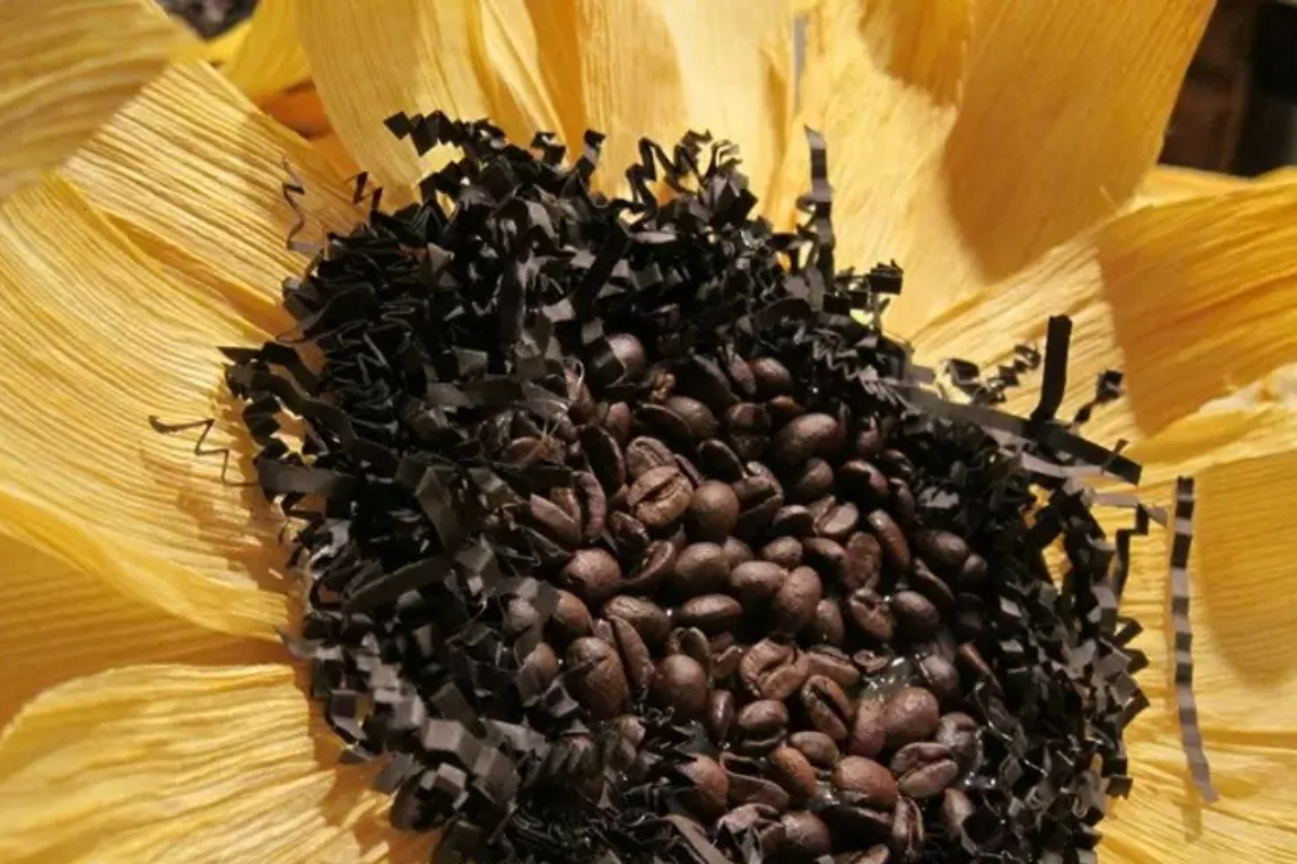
1. What is the direct line distance between the yellow corn husk petal at (1223, 285) and the brown coffee bean cluster at (761, 605)?
98 mm
2. If you measured the brown coffee bean cluster at (761, 605) with a tape, what would you get along its longest side?
85 mm
3. Depth reading at the brown coffee bean cluster at (761, 605)?
340 mm
4. distance from camera to the yellow corn husk petal at (1223, 285)?
371 mm
